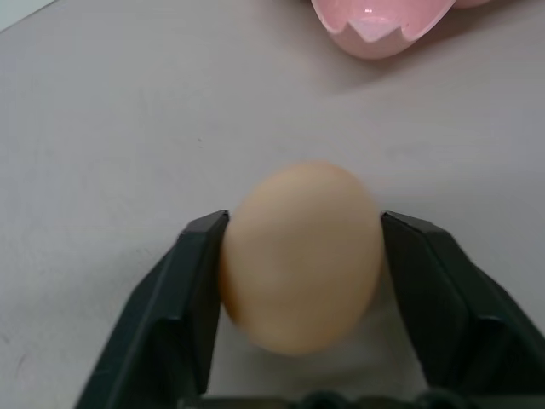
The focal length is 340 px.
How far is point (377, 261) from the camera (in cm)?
8.6
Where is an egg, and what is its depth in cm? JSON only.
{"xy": [301, 257], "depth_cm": 7.9}
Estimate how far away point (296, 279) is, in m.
0.08
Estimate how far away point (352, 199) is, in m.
0.09
